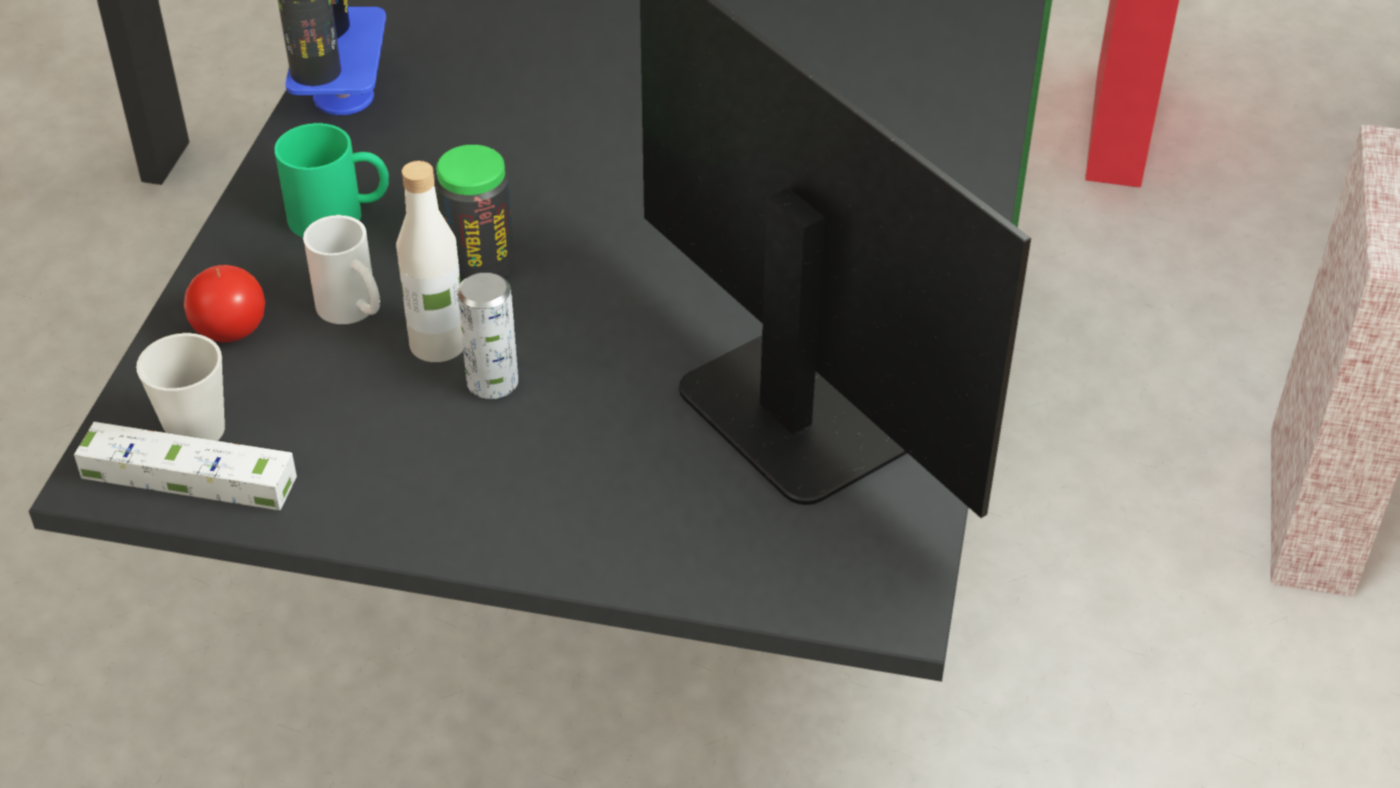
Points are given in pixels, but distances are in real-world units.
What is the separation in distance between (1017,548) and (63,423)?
1489 mm

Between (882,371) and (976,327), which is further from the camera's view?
(882,371)

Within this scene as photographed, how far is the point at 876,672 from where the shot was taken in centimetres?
275.6

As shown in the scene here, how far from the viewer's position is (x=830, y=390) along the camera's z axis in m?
2.04

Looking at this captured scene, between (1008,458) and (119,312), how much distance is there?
1.48m

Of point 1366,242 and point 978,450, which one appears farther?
point 1366,242

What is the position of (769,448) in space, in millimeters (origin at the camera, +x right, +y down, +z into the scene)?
(70, 55, 1980)

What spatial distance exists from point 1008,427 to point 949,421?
1.34 metres

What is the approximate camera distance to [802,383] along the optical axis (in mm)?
1951

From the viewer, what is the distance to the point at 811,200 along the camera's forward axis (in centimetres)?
182.6

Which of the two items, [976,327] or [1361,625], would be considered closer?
[976,327]

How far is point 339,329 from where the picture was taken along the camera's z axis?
211.7 cm

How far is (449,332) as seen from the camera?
2060 millimetres

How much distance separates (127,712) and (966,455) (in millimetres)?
1422

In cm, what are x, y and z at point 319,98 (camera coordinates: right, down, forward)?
(-46.3, -35.9, 240.2)

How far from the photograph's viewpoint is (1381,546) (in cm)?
292.8

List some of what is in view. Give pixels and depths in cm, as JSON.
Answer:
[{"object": "jar", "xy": [477, 209], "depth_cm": 208.7}, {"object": "mug", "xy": [322, 175], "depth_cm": 216.2}]

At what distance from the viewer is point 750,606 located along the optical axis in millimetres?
1847
